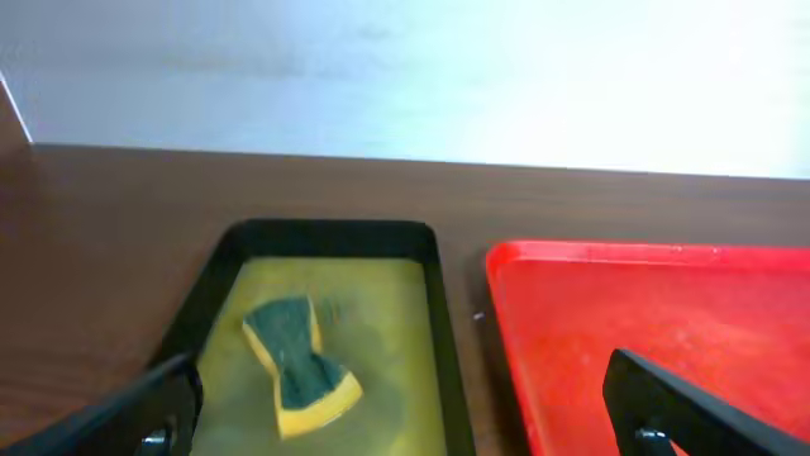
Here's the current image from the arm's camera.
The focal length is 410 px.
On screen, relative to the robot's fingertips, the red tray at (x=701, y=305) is higher.
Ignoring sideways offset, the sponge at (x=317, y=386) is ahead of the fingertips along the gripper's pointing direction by 4.3 inches.
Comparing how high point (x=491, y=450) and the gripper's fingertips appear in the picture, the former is lower.
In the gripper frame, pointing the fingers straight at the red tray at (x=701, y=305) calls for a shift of 10.4 inches to the right and 5.9 inches down.
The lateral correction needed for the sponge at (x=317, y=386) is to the left.
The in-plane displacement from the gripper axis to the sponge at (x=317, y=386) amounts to 2.1 inches to the left and 4.8 inches down.
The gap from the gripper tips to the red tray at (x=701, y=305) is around 14.9 inches.
